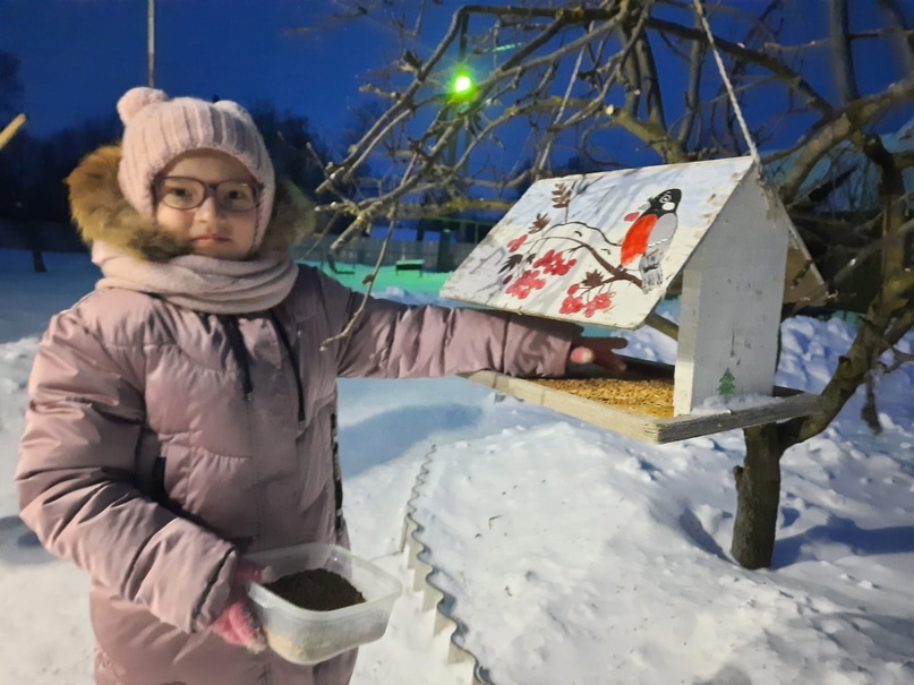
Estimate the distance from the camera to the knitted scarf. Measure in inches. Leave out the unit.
39
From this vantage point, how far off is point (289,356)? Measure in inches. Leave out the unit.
42
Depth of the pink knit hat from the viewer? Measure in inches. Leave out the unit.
40
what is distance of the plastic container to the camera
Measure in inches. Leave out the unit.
36
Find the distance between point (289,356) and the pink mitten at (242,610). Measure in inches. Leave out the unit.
12
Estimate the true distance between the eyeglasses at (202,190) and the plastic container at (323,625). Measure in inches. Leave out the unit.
21
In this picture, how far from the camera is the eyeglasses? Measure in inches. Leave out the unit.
41
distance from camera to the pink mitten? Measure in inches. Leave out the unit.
36
